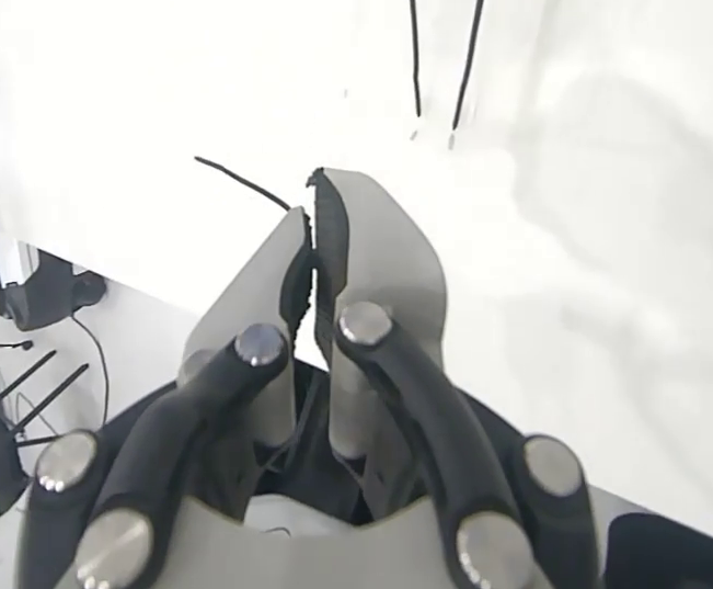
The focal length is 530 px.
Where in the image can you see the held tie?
(241, 182)

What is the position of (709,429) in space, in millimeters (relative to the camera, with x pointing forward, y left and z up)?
(194, -123, -44)

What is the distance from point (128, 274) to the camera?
432 millimetres

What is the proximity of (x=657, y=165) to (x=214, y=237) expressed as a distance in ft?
0.857

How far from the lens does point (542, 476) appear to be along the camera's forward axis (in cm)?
7.5

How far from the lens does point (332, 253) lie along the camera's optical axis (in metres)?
0.110

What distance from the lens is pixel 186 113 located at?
319 millimetres

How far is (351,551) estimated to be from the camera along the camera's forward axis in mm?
66

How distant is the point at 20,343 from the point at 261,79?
3345 millimetres

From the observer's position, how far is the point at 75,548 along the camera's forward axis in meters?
0.066

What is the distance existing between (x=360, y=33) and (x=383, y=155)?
5.9 centimetres

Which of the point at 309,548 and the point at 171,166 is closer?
the point at 309,548

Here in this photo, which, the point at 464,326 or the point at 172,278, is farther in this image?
the point at 172,278

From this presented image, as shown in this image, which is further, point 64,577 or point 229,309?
point 229,309

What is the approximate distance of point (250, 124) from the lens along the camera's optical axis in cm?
28.5

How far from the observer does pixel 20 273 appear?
1.750m

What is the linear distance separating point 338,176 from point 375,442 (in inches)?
2.39

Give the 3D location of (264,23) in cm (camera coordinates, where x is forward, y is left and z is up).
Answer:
(25.4, 5.0, 15.2)
